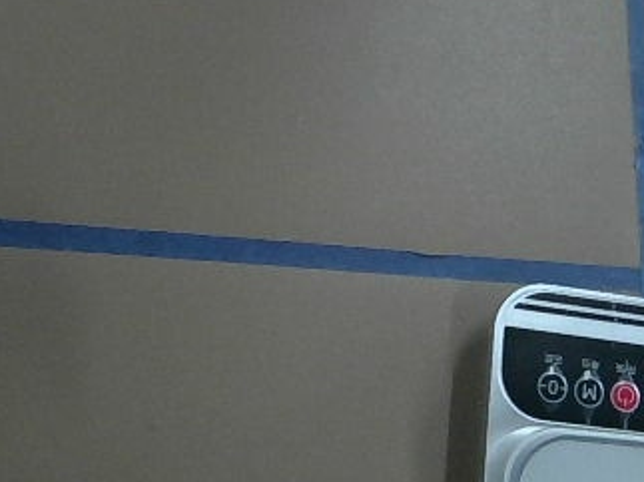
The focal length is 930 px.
From the viewpoint of this shot, is the spot at pixel (152, 180) under 55 centimetres away? True or false? Answer: true
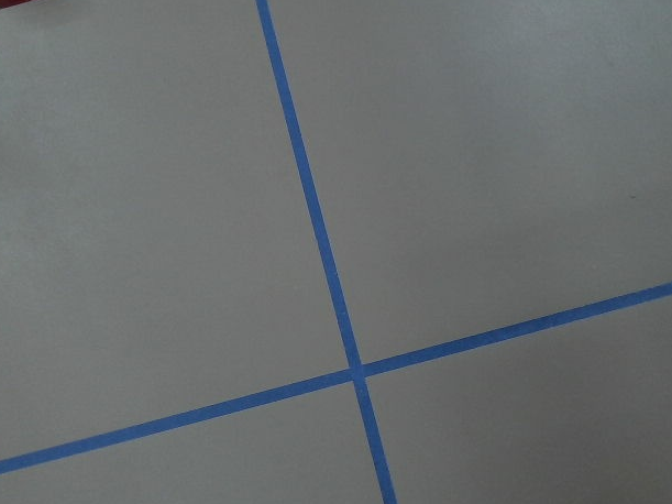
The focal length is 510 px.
From the viewpoint of this shot, is the spot at pixel (451, 91) under 32 centimetres away? True or false? Answer: false
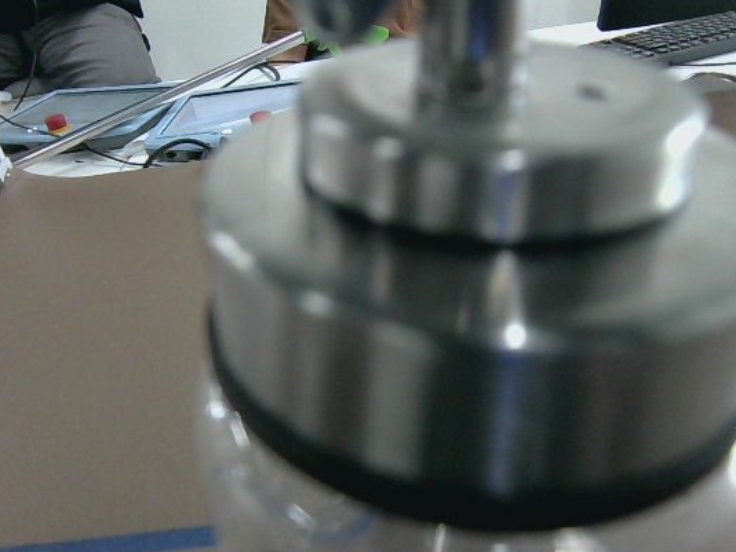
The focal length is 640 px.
From the viewpoint of this shot, is the spot at pixel (510, 18) under 20 centimetres away? True or false? Answer: false
